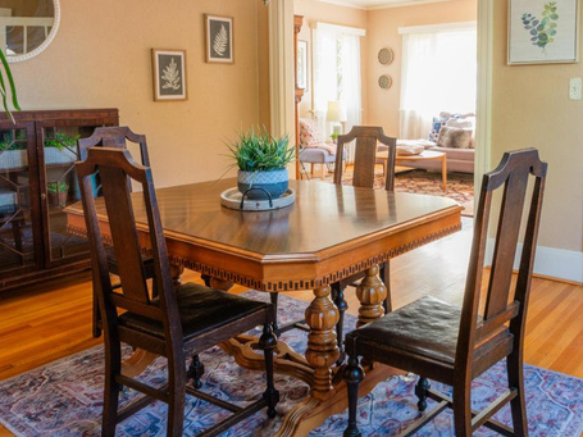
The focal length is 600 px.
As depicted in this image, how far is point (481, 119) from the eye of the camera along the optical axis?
11.7 feet

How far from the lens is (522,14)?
327 centimetres

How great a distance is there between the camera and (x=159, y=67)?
4.06 metres

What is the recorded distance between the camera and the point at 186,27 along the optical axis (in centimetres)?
420

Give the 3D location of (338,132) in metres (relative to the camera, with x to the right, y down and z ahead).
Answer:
(0.71, -1.26, 8.61)

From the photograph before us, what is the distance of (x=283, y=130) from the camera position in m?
4.66

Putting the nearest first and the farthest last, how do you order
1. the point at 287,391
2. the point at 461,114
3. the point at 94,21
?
the point at 287,391 < the point at 94,21 < the point at 461,114

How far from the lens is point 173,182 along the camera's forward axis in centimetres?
427

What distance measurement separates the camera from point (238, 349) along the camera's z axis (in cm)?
237

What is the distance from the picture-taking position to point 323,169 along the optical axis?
7785mm

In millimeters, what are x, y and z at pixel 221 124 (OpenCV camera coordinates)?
(-507, -712, 4513)

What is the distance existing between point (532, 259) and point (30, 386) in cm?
195

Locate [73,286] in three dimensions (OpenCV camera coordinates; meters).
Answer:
(-1.24, 0.37, 3.71)

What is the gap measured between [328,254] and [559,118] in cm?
221

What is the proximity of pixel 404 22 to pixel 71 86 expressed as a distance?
249 inches

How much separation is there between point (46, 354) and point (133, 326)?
3.43ft

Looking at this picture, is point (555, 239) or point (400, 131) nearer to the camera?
point (555, 239)

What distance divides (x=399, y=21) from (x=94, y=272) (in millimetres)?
7911

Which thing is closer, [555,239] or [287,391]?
[287,391]

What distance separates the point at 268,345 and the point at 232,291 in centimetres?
134

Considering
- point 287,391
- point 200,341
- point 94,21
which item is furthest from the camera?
point 94,21

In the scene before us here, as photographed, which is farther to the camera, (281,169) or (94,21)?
(94,21)

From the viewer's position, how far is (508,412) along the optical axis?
2159mm
